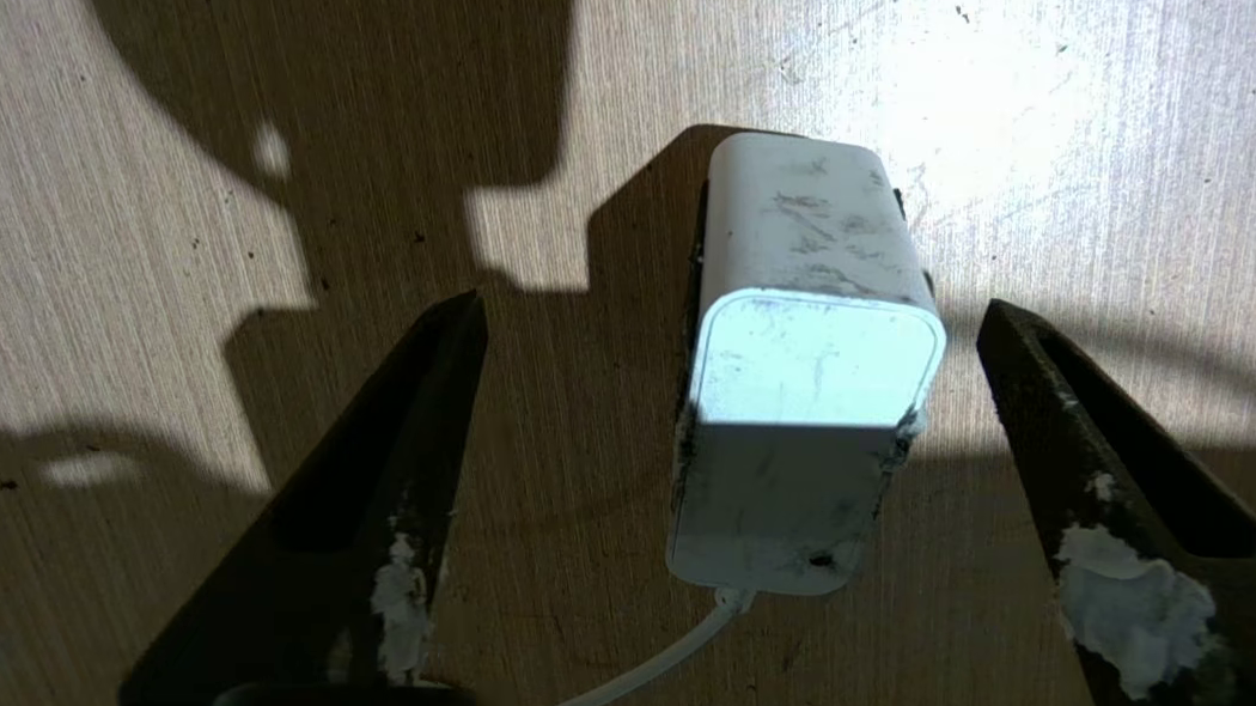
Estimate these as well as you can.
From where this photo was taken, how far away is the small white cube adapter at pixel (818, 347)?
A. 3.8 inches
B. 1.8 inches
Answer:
A
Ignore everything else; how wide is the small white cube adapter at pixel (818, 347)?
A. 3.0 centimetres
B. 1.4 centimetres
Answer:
A
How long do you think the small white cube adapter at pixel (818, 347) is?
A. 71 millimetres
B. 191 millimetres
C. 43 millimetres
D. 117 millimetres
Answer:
A
